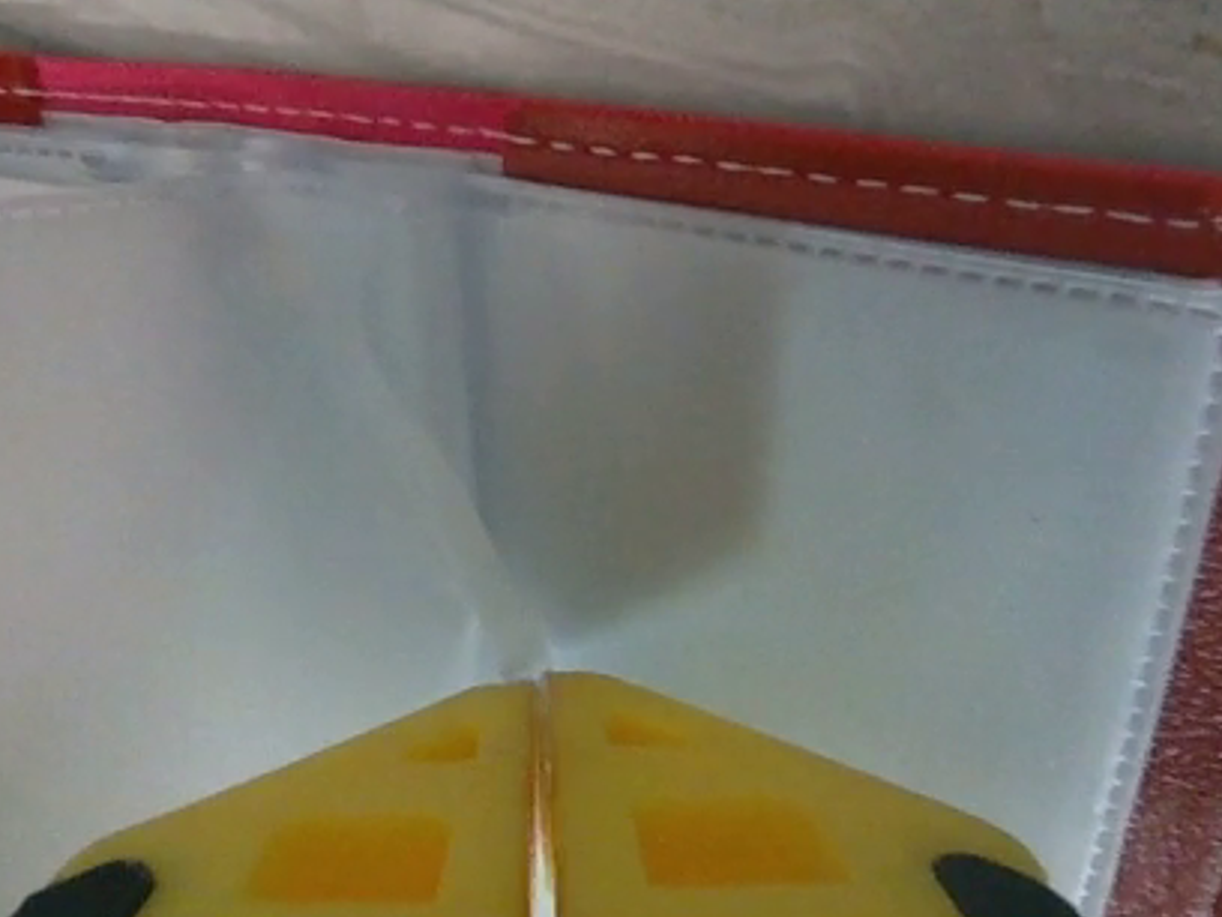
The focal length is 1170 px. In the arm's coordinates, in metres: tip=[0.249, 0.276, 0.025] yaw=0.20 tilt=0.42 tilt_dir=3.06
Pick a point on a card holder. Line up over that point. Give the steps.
Card holder: pixel (870, 492)
Going straight down, the gripper lands at: (588, 663)
Gap right in the picture ~ 0.023 m
Gap up in the picture ~ 0.021 m
Picture right, in the arm's axes = (cos(yaw), sin(yaw)) = (cos(0.20), sin(0.20)) = (0.980, 0.199)
Picture up, in the arm's axes = (-sin(yaw), cos(yaw)) = (-0.199, 0.980)
Move = gap right * picture right + gap up * picture up = 0.023 * (0.980, 0.199) + 0.021 * (-0.199, 0.980) = (0.018, 0.025) m
New position = tip + move = (0.249, 0.276) + (0.018, 0.025) = (0.267, 0.301) m
Distance to move = sqrt(0.018**2 + 0.025**2) = 0.031 m
Lined up before moving (within 0.02 m)? 0.031 >= 0.02, so no
